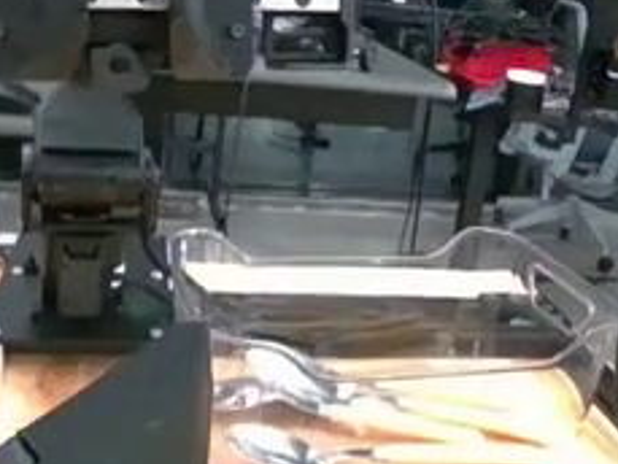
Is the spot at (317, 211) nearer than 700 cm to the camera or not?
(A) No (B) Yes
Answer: B
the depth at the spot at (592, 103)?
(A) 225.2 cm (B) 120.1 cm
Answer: A
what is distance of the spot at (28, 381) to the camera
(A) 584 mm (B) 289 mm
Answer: A
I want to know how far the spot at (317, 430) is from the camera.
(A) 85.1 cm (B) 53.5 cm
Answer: B
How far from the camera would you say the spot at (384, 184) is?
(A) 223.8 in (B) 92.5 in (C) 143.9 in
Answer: C
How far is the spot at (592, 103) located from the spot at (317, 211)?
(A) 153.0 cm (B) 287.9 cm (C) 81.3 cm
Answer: A
